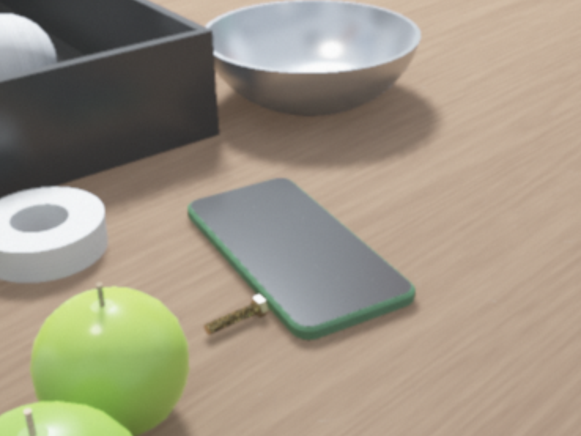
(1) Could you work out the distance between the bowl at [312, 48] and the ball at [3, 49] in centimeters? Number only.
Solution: 23.7
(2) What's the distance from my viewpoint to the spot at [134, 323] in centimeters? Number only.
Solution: 34.5
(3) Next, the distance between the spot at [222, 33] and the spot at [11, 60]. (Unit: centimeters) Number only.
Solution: 15.7
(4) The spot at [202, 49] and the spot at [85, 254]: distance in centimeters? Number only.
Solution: 17.5
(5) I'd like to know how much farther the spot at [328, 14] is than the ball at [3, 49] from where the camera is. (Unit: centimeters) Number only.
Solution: 10.1
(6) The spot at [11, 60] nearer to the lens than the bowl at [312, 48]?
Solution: yes
